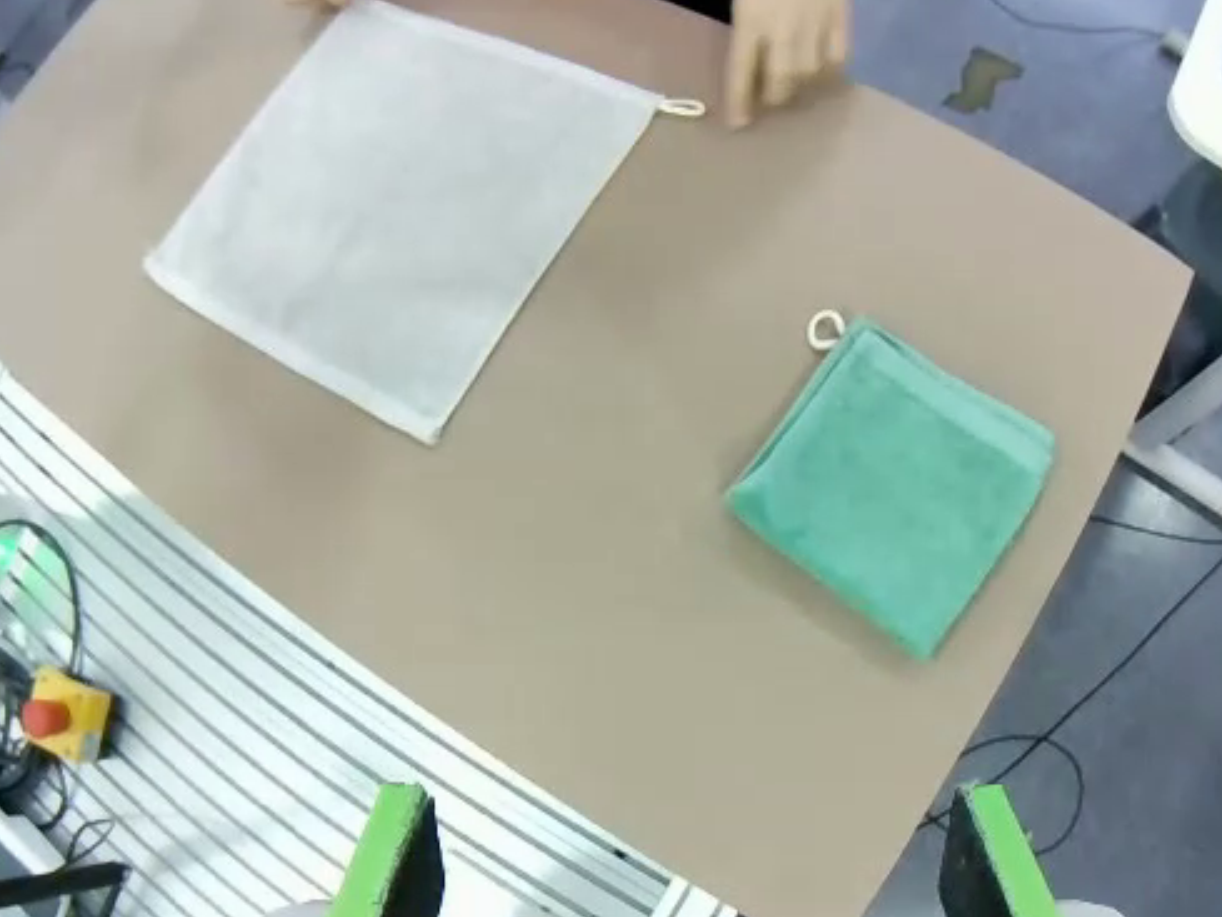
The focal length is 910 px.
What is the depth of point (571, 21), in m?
0.704
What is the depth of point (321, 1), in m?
0.690
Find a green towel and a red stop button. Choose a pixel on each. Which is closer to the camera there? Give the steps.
Green towel: pixel (895, 488), depth ≈ 59.2 cm
Red stop button: pixel (53, 713), depth ≈ 68.0 cm
Comparison: 59.2 < 68.0
Answer: green towel
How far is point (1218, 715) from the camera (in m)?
1.422
